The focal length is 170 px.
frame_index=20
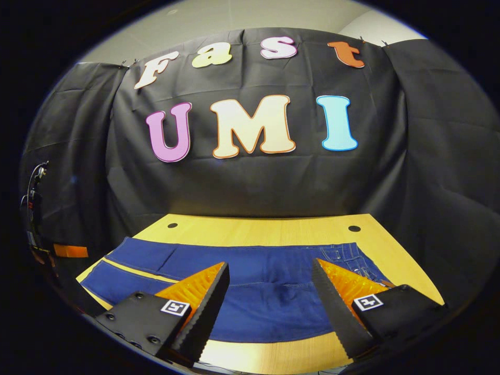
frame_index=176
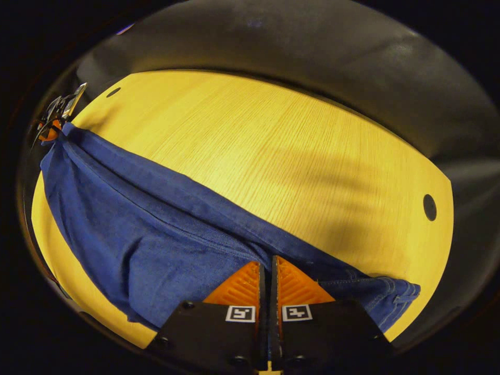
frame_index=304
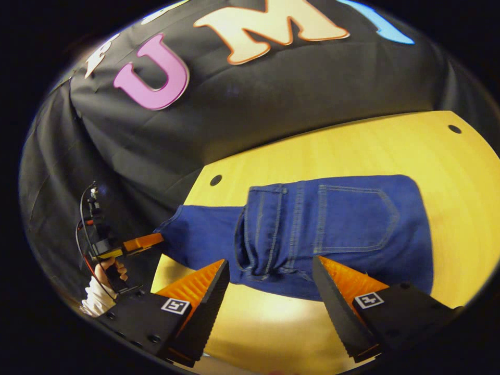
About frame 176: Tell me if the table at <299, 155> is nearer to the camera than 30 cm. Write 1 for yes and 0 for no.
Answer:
1
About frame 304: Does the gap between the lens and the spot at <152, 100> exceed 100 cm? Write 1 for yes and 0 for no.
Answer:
0
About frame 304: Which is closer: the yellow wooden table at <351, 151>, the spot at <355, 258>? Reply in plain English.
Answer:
Between the yellow wooden table at <351, 151> and the spot at <355, 258>, the one closer to the camera is the spot at <355, 258>.
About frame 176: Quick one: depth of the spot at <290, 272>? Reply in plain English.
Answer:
The spot at <290, 272> appears at a camera distance of 10.6 cm.
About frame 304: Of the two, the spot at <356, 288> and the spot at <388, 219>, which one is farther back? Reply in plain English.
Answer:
Given the spot at <356, 288> and the spot at <388, 219>, the farther one from the lens is the spot at <388, 219>.
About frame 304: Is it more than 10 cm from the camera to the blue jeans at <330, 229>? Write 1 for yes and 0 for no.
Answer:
1
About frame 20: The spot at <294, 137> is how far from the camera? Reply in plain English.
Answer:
The spot at <294, 137> lies at roughly 58.3 cm from the camera.
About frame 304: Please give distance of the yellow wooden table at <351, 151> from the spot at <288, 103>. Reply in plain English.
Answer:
In the real scene, the yellow wooden table at <351, 151> and the spot at <288, 103> are separated by 24.6 cm, point to point.
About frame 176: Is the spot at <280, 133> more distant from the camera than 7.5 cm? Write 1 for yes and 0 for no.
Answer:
1
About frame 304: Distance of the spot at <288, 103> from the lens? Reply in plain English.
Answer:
The camera's distance to the spot at <288, 103> comes out to 43.4 cm.
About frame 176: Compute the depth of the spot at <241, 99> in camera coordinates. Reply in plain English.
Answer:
The image puts the spot at <241, 99> at a depth of 21.0 cm.
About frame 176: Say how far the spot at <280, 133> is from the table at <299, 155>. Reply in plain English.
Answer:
The spot at <280, 133> and the table at <299, 155> are 3.8 cm apart.
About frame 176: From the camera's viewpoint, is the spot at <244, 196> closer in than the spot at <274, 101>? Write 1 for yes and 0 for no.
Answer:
1
